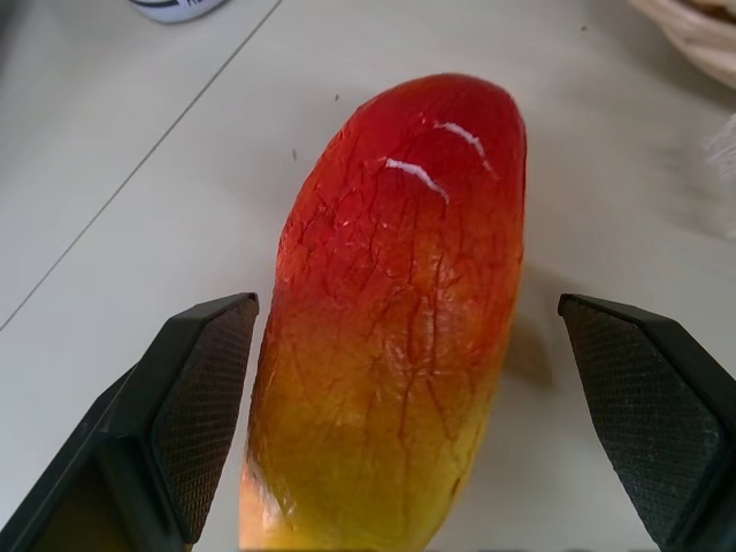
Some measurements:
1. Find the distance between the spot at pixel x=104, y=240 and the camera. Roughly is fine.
17 centimeters
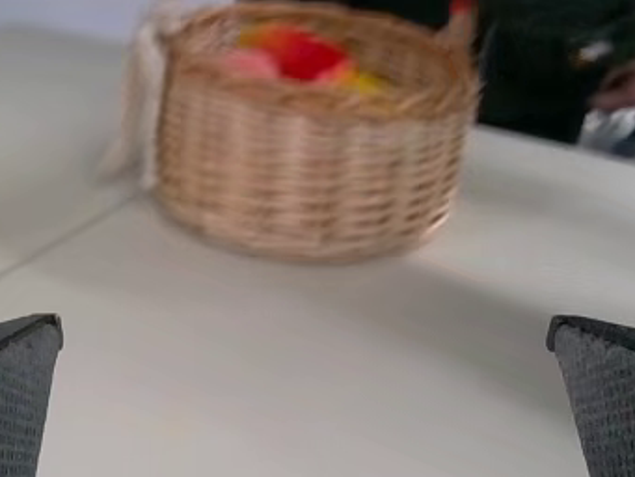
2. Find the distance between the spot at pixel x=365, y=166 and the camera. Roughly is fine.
40 centimeters
